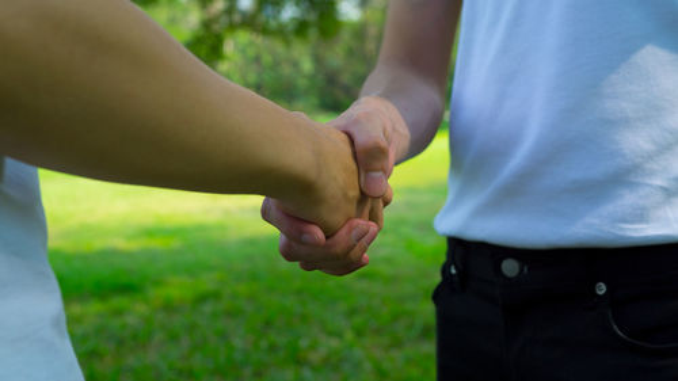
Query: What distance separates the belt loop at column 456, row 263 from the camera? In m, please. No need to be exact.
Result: 0.96 meters
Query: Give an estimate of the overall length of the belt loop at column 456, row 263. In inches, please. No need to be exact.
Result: 2 inches
